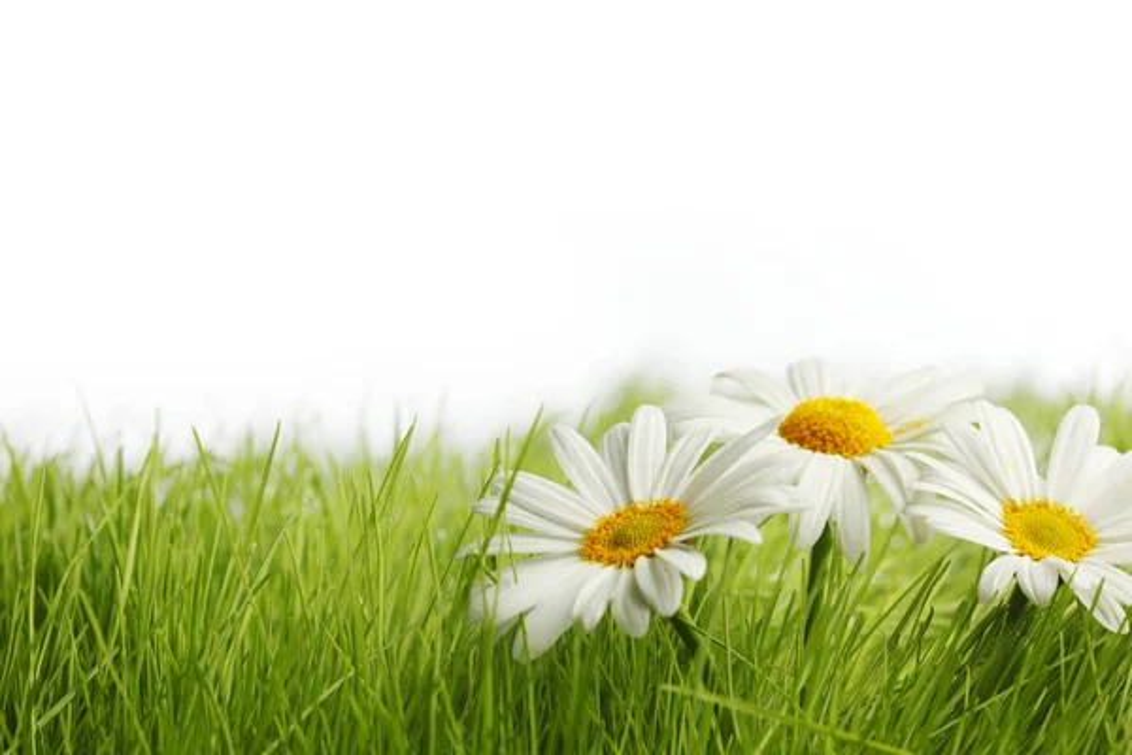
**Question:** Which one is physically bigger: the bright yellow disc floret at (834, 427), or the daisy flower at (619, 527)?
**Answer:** the daisy flower

